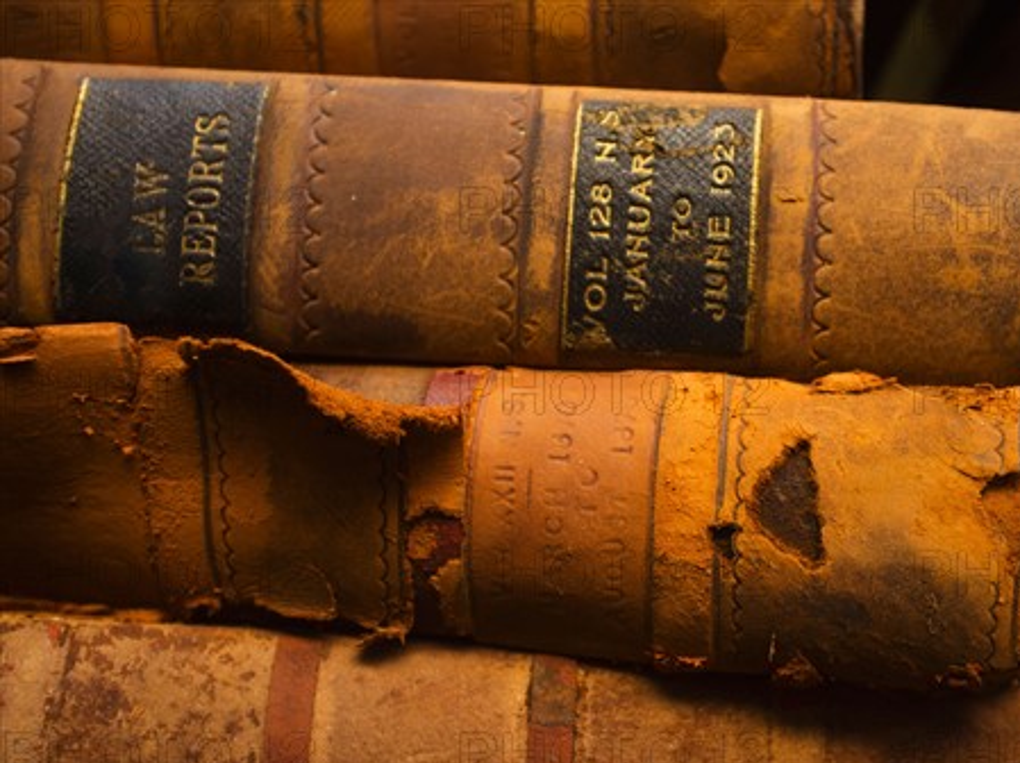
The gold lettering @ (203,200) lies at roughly 16.5 inches from the camera.
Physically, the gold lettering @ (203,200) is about 1.3 inches in length.
